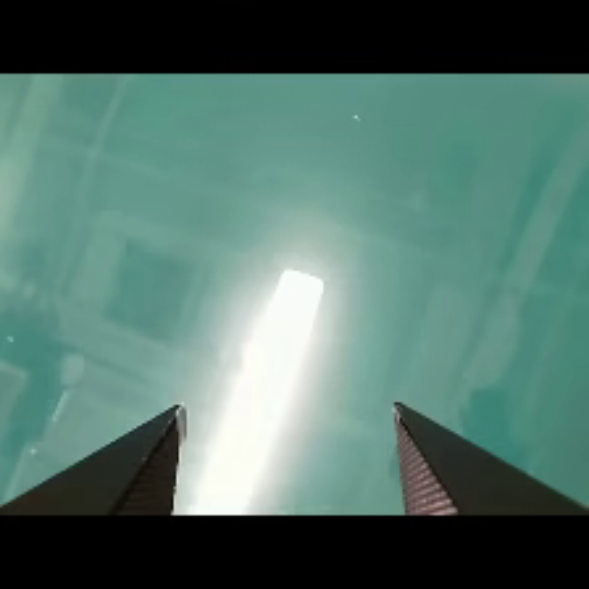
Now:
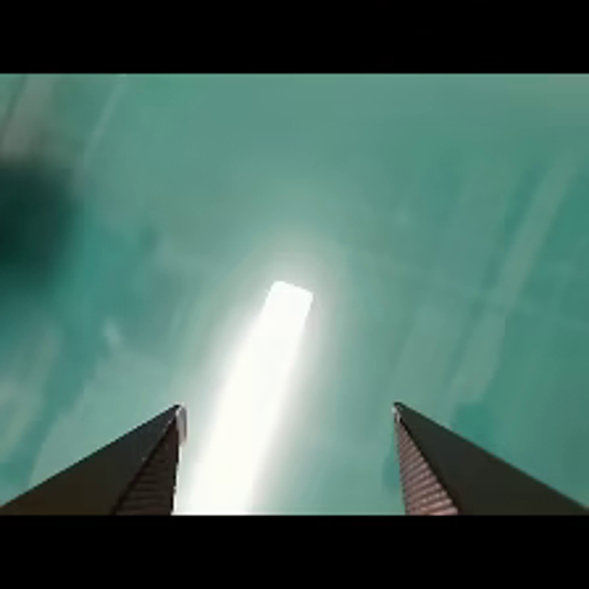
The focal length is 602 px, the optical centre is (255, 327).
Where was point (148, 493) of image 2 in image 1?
on the gripper
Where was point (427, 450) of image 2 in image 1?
on the gripper
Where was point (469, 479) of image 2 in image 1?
on the gripper
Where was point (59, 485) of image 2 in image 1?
on the gripper
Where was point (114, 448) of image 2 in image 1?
on the gripper
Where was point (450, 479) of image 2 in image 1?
on the gripper
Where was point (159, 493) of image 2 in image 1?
on the gripper
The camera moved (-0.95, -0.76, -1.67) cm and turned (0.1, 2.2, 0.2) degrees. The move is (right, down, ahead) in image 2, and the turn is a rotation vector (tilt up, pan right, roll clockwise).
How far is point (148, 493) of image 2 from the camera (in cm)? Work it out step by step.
Same point in image 1: it moves with the camera, so can't triangulate
Estimated depth: about 13.3 cm
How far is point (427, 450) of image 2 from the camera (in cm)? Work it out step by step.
Same point in image 1: it moves with the camera, so can't triangulate
Estimated depth: about 14.3 cm
